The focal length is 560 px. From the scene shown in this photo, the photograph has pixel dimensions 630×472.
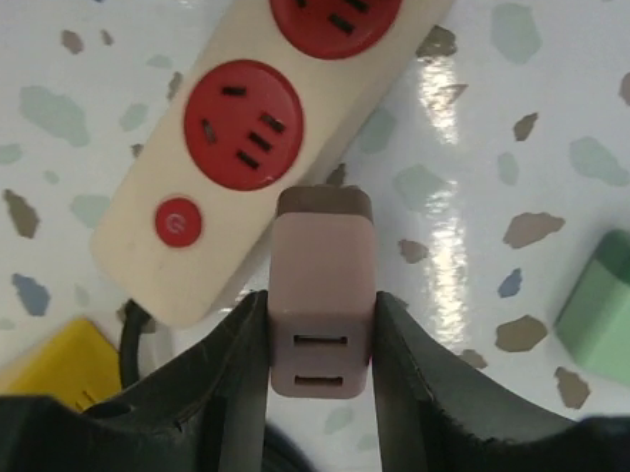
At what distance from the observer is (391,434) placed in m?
0.096

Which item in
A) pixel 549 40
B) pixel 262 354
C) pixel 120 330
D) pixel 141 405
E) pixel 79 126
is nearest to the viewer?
pixel 141 405

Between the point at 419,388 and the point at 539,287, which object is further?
the point at 539,287

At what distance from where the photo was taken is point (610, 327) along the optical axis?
6.86 inches

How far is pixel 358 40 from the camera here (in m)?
0.150

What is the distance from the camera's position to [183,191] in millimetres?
170

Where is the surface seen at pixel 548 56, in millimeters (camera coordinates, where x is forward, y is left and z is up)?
(178, -75, 58)

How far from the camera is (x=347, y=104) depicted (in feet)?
0.514

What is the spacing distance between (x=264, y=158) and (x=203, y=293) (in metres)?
0.048

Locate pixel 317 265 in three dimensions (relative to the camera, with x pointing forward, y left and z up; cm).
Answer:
(13.3, -0.1, -0.7)

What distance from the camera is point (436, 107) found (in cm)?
18.5

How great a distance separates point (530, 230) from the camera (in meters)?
0.194

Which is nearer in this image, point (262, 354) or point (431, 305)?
point (262, 354)

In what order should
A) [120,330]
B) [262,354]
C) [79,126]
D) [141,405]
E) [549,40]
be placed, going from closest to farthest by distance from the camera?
[141,405]
[262,354]
[549,40]
[79,126]
[120,330]

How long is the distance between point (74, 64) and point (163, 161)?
56 millimetres

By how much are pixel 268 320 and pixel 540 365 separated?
0.127 metres

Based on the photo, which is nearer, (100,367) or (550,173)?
(550,173)

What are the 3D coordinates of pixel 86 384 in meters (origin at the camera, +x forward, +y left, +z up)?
(0.203, 0.083, -0.054)

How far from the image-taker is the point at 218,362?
96 mm

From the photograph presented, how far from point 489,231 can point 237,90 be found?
3.91 inches

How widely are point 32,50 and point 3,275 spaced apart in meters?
0.086

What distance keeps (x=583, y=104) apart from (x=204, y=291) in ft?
0.449

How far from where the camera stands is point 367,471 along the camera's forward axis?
0.747 ft
